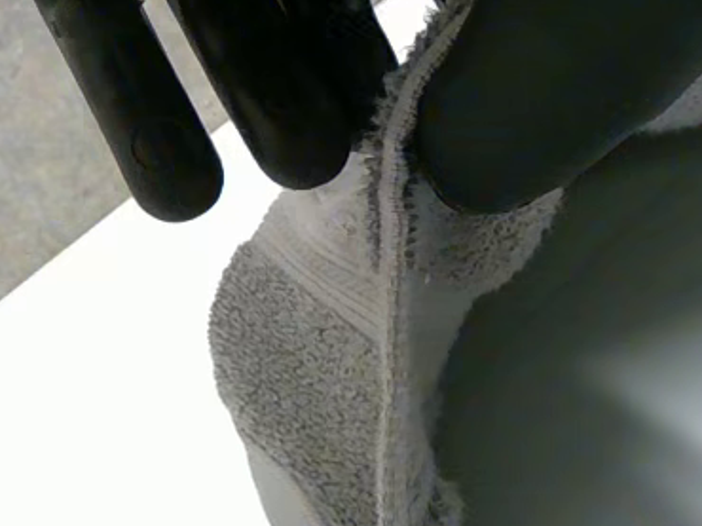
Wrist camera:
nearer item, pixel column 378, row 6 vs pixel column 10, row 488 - pixel column 10, row 488
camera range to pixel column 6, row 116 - 66.8 cm
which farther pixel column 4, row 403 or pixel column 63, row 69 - pixel column 63, row 69
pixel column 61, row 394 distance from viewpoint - 52.6 cm
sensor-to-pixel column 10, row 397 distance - 55.3 cm
